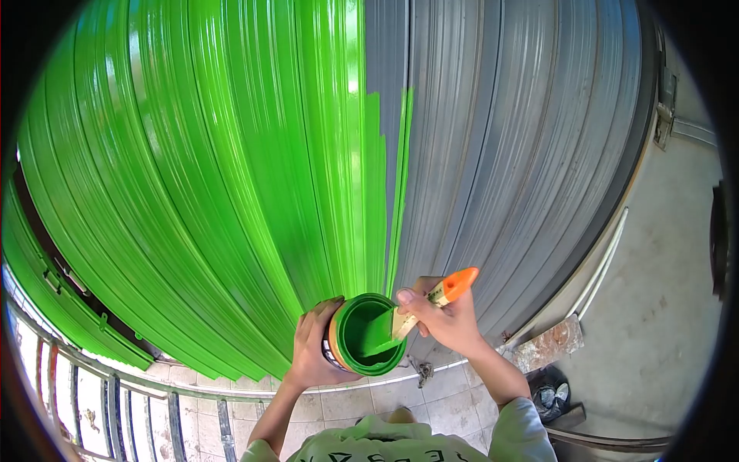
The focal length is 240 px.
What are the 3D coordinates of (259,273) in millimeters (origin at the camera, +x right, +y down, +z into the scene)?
(-265, 83, 541)

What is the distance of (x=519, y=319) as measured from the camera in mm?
1161

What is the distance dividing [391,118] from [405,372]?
1.317 m

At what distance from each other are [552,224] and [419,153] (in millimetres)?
562

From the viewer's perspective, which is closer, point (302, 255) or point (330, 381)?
point (330, 381)

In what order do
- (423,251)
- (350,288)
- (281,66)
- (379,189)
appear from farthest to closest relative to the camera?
(350,288), (423,251), (379,189), (281,66)

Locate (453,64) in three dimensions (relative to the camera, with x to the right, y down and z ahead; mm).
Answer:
(127, -259, 263)

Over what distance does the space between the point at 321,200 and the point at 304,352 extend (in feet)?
0.903

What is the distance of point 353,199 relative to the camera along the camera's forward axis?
398mm

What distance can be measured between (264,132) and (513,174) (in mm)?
473

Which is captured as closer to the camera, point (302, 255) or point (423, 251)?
point (302, 255)

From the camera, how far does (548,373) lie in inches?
42.36

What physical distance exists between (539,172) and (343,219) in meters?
0.491

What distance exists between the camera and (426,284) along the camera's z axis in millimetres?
225

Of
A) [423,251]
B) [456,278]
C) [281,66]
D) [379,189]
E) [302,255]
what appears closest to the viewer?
[456,278]

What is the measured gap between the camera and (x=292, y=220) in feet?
1.400

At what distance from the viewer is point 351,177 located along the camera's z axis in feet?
1.212

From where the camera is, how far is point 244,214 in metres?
0.432

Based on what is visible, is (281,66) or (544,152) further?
(544,152)

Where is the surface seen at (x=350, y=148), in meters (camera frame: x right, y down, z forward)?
(-0.024, -0.135, 0.334)

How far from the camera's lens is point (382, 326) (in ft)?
0.865

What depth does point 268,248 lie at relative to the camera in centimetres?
52.6

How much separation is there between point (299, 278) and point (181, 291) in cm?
35.7
